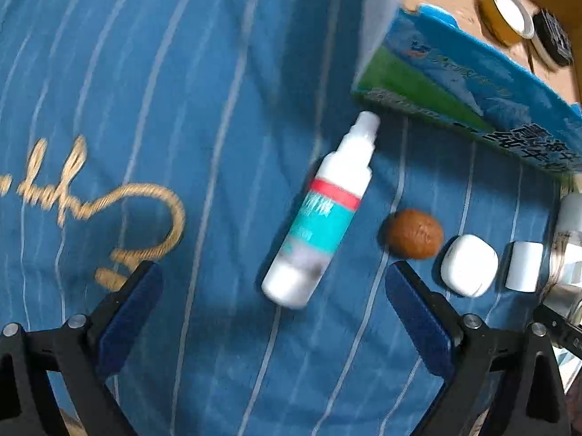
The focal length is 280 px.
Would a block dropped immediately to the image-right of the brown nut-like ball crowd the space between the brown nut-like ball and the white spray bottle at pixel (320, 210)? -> no
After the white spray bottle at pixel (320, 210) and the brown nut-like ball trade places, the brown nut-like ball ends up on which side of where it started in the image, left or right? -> left
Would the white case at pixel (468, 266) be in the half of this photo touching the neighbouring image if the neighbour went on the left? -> no
